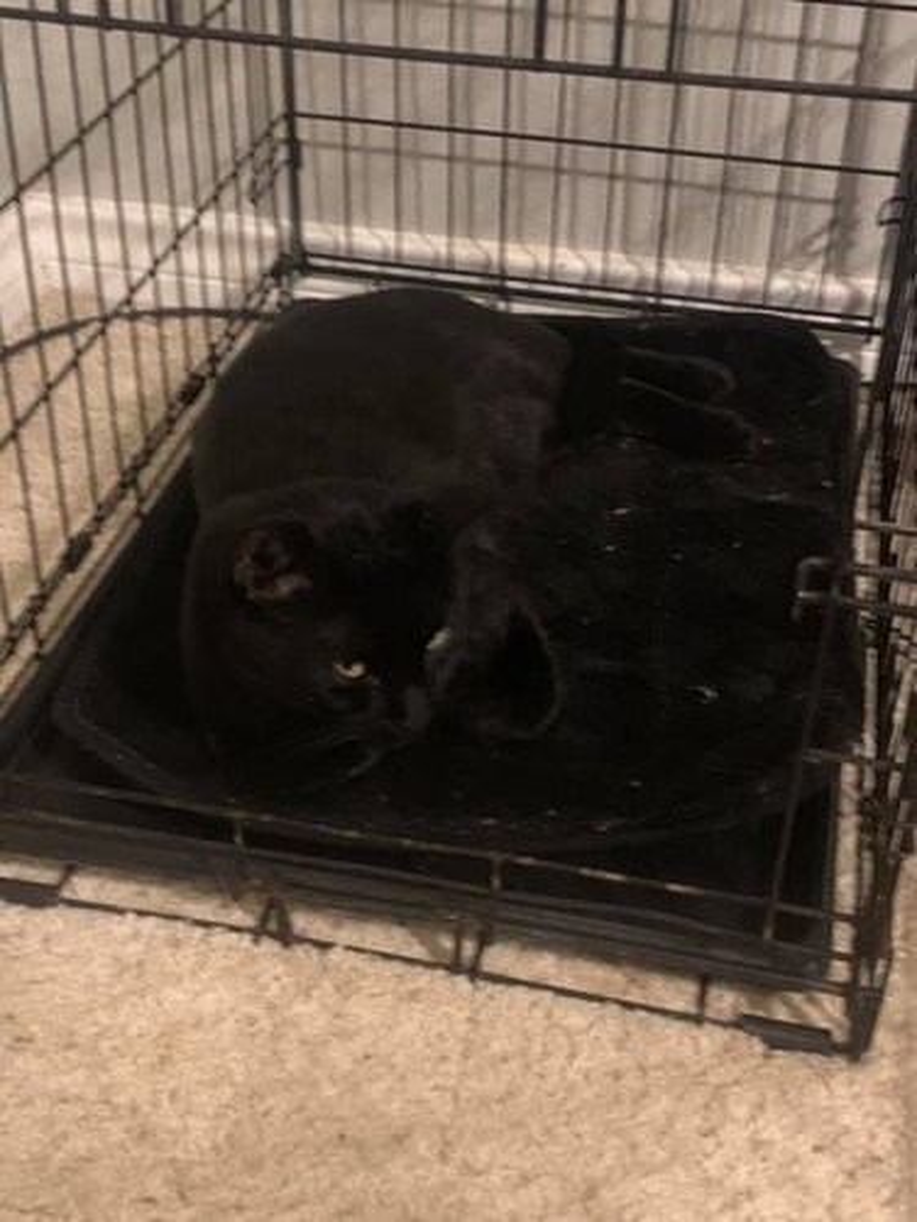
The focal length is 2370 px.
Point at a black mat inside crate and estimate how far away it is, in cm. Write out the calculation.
Location: (612, 631)
Opposite edges: (113, 771), (839, 543)
Apparent size = √((839 − 113)² + (771 − 543)²) = 761 px
Real size ≈ 41.0 cm
Depth = focal length × real size ÷ apparent size = 2370 × 41.0 ÷ 761 = 127.7 cm
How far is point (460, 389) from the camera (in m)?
1.357
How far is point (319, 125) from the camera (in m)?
1.615
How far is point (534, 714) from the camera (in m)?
1.222
